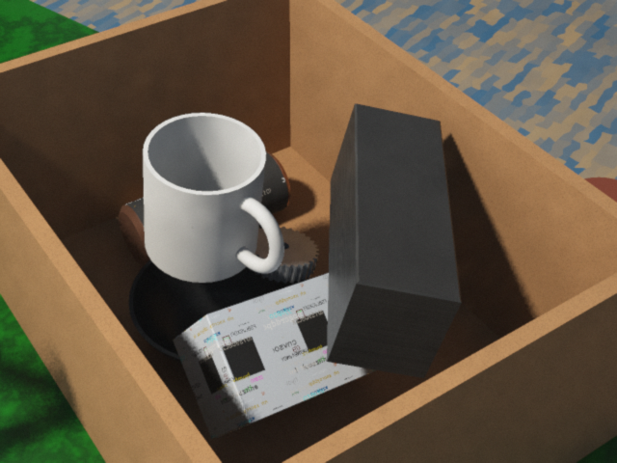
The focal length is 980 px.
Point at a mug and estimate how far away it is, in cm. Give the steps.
Position in the image: (209, 219)
Opposite edges: (194, 113), (219, 280)
Size in pixels = √((219 - 194)² + (280 - 113)²) = 169 px
Physical size ≈ 11.6 cm
Distance = focal length · physical size / size in pixels = 980 · 11.6 / 169 = 67.3 cm
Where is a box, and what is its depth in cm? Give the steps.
Position in the image: (261, 356)
Opposite edges: (249, 300), (293, 405)
Size in pixels = √((293 - 249)² + (405 - 300)²) = 114 px
Physical size ≈ 7.0 cm
Distance = focal length · physical size / size in pixels = 980 · 7.0 / 114 = 60.2 cm
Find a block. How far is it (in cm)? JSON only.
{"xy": [390, 245], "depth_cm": 56.2}
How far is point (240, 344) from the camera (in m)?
0.591
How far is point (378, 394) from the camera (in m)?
0.686
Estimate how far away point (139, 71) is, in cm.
75.1
